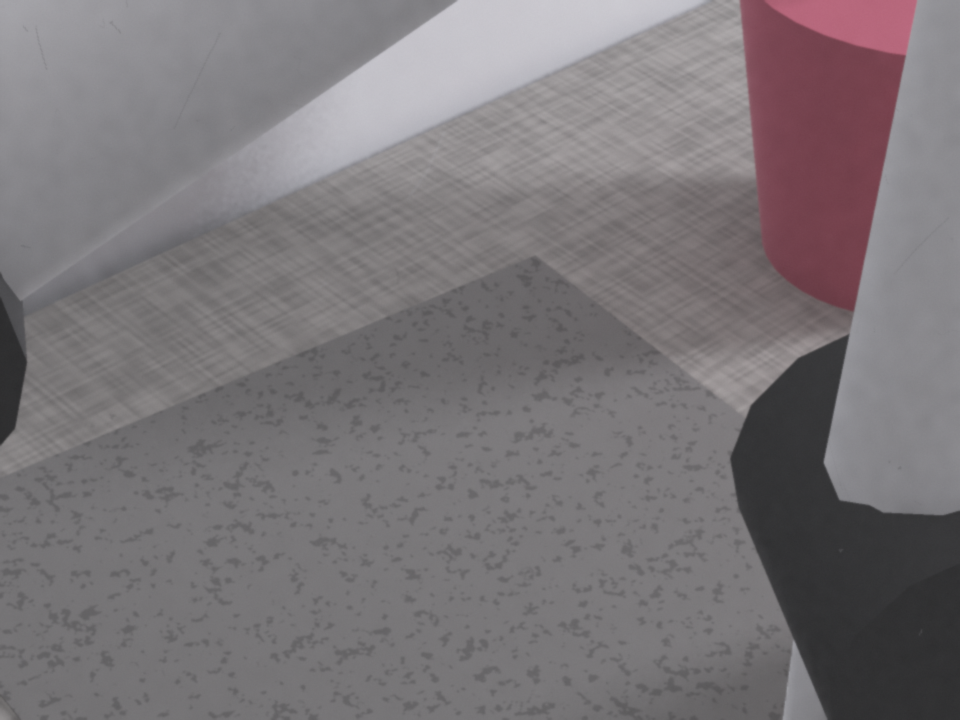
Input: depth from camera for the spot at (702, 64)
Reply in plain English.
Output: Looks like 39.7 in.
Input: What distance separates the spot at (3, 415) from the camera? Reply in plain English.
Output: 17.8 in, roughly.
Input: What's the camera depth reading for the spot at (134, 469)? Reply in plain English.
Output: It's 31.3 in away.
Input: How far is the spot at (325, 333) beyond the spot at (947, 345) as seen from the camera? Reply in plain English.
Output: Just about 15.2 in.
